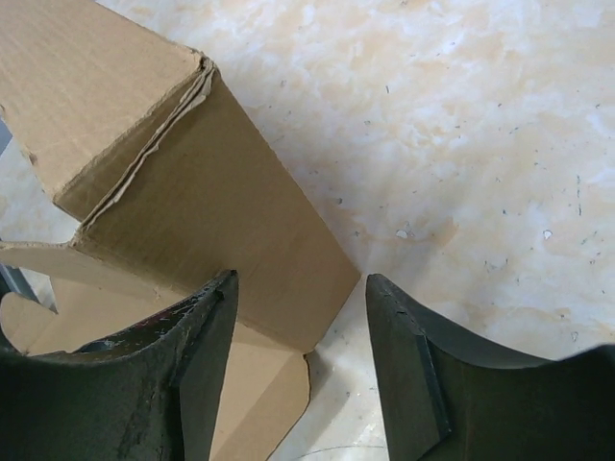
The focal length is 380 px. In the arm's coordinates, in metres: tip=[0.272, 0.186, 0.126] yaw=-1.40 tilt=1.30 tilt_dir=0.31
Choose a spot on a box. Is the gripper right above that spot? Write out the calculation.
Box: at (135, 136)
Going straight down, the gripper lands at: (380, 324)
Offset right in the picture ≈ -0.012 m
Offset up in the picture ≈ 0.025 m
Picture right, in the arm's axes = (cos(yaw), sin(yaw)) = (cos(-1.40), sin(-1.40)) = (0.170, -0.985)
Picture up, in the arm's axes = (-sin(yaw), cos(yaw)) = (0.985, 0.170)
Move = offset right × picture right + offset up × picture up = -0.012 × (0.170, -0.985) + 0.025 × (0.985, 0.170) = (0.023, 0.016) m
Goal = tip + move = (0.272, 0.186) + (0.023, 0.016) = (0.295, 0.202) m
Distance to move = √(0.023² + 0.016²) = 0.028 m
Lined up (within 0.02 m)? 0.028 ≥ 0.02, so no
